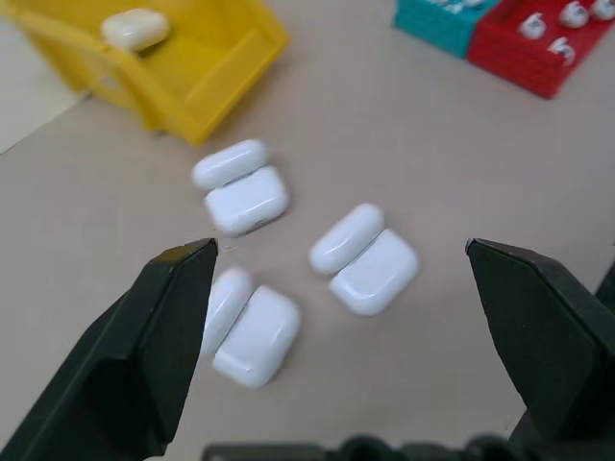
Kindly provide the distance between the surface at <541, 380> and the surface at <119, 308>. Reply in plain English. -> They're about 7.9 cm apart.
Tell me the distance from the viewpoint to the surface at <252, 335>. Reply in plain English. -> Close to 18.8 cm.
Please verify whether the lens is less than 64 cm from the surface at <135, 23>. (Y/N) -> Y.
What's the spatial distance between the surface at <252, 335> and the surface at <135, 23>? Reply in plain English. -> Best guess: 27.2 cm.
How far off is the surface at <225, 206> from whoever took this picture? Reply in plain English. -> About 22.8 cm from the camera.
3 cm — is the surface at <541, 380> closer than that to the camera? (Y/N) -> N.
